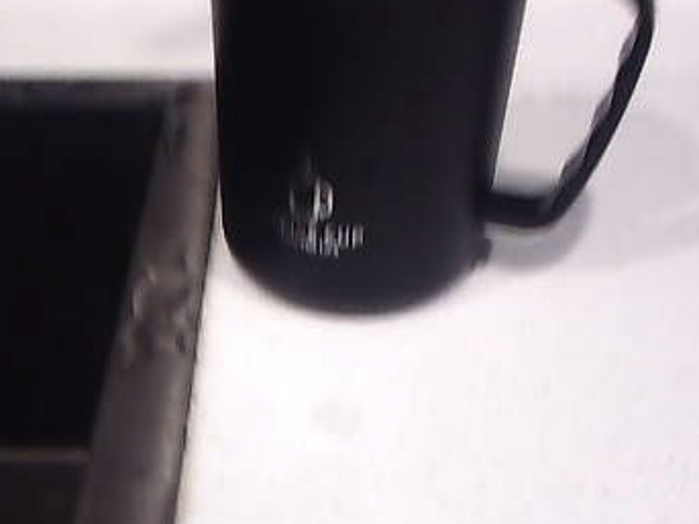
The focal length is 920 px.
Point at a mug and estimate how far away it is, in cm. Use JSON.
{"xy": [369, 5], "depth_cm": 21.2}
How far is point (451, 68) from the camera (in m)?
0.23
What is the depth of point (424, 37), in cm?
21.7
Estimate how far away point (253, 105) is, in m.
0.25
